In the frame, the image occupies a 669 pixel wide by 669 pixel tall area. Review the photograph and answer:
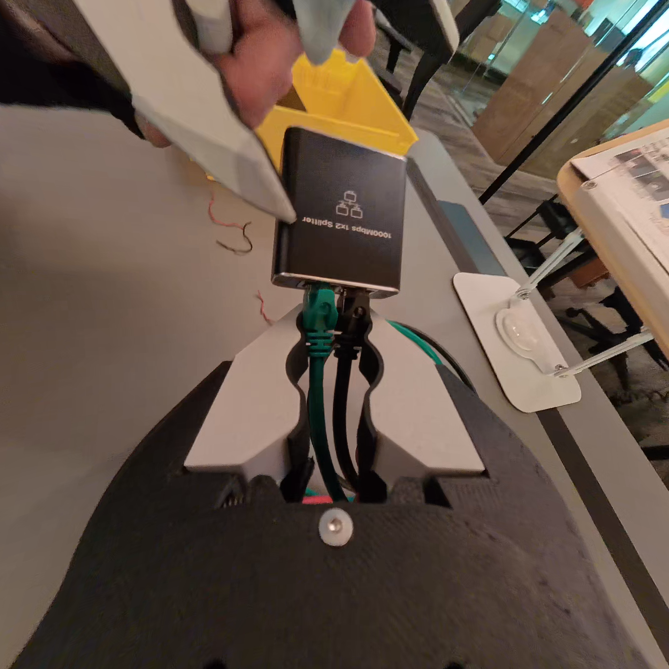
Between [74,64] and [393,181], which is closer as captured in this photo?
[393,181]

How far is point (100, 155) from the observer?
31.1 centimetres

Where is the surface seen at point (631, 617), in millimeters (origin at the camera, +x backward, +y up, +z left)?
(-285, -288, -302)

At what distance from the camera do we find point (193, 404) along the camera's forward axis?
78 mm

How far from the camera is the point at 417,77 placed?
4.020 ft

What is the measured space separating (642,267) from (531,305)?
0.745 ft

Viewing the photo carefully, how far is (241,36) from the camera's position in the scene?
12.6 cm

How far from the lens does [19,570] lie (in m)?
0.160

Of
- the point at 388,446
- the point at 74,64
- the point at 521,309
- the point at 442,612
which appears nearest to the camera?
the point at 442,612

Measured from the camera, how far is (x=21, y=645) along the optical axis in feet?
0.489

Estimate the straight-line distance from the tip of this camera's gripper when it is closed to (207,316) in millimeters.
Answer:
171

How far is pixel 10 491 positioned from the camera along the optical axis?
173mm

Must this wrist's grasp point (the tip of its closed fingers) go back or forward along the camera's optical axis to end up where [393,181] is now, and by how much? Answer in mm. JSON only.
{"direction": "back", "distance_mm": 37}

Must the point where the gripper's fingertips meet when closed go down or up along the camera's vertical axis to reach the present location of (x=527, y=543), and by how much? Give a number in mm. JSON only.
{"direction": "down", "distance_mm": 53}

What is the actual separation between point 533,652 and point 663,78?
6170 mm

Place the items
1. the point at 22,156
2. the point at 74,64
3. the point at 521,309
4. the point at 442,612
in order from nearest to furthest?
the point at 442,612 → the point at 74,64 → the point at 22,156 → the point at 521,309

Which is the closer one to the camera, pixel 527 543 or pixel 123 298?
pixel 527 543

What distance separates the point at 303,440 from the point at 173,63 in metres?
0.113

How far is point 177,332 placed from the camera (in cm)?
25.4

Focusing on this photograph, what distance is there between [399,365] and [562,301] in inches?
101.29

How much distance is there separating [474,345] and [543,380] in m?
0.119

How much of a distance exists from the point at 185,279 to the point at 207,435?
254 mm

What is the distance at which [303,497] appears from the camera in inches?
8.77

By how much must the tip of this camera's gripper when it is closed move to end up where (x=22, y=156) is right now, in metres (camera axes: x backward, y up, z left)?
(-0.125, 0.161, 0.308)

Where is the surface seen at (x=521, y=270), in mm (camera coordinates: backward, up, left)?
(-543, 123, -362)

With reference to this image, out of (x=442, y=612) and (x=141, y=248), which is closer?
(x=442, y=612)

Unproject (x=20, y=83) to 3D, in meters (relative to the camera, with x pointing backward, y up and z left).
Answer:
(-0.157, 0.140, 0.176)
